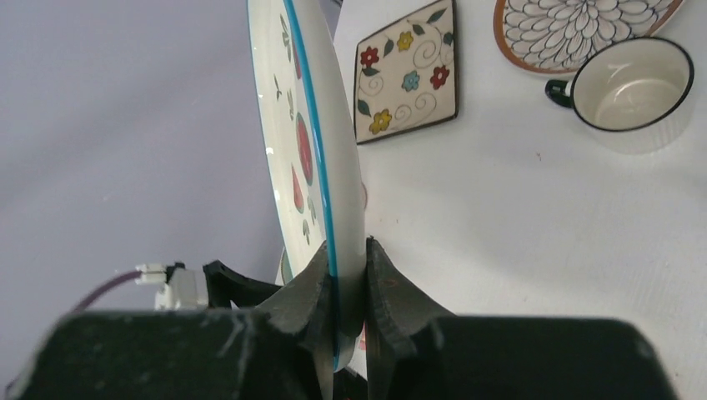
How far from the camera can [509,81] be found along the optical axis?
505 millimetres

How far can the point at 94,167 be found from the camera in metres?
0.585

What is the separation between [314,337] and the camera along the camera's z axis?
63 millimetres

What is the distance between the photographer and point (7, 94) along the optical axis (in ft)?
1.631

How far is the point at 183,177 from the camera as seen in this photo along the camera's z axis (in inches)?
27.03

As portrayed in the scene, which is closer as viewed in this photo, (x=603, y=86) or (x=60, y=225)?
(x=603, y=86)

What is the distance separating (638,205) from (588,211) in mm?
47

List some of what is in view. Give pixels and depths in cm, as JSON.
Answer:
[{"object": "brown-petal round plate", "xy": [584, 28], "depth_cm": 44.9}]

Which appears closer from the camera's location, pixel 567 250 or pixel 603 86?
pixel 603 86

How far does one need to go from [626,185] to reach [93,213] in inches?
30.15

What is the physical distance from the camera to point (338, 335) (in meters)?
0.108

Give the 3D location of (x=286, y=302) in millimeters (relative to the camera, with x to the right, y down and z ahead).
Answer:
(-15, 23, 82)

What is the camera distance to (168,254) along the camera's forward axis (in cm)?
69.8

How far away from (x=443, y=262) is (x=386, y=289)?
466 mm

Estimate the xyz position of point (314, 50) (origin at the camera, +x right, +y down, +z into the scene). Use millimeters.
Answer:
(-11, -42, 99)

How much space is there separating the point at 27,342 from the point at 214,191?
380mm

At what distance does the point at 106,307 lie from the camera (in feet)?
2.101

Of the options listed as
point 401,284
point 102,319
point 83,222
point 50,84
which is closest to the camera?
point 102,319
